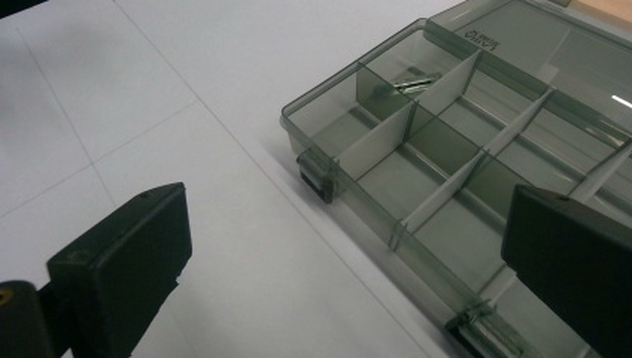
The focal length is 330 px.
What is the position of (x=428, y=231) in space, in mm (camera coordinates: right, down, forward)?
(67, 32, 192)

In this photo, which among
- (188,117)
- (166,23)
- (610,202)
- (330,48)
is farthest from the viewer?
(166,23)

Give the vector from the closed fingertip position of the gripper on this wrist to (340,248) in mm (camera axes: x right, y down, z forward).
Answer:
(6, 35, 81)

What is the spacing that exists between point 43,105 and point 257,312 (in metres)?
0.26

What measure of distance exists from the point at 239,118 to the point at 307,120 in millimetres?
62

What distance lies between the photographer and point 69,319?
0.186ft

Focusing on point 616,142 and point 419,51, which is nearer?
point 616,142

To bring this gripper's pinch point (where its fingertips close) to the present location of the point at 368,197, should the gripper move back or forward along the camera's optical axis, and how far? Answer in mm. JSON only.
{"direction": "forward", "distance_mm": 50}

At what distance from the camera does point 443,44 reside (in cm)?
23.1

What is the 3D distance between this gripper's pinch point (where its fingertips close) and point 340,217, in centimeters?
9.2

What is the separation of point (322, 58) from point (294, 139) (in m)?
0.11

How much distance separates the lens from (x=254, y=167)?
0.740 feet

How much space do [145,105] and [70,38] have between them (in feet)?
0.45

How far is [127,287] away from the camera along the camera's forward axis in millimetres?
64

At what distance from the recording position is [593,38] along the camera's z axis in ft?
0.84

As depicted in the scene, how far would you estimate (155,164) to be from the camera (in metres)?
0.23

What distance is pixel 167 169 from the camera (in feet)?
0.76

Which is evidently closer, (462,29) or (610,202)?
(610,202)

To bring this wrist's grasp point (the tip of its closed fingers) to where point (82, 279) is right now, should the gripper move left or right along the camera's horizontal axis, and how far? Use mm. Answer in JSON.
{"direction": "left", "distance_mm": 49}

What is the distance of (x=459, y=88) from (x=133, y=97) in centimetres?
25.6

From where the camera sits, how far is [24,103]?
0.27 m

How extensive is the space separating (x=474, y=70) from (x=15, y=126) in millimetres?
356

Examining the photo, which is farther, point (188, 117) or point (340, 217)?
point (188, 117)

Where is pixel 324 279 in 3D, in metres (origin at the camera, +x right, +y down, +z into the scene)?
(0.005, 0.058, 0.185)

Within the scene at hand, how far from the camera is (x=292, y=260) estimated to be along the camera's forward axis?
0.630ft

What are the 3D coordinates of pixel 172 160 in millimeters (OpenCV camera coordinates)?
(-104, -13, 234)

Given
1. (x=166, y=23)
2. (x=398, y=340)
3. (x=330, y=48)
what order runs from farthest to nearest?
(x=166, y=23), (x=330, y=48), (x=398, y=340)
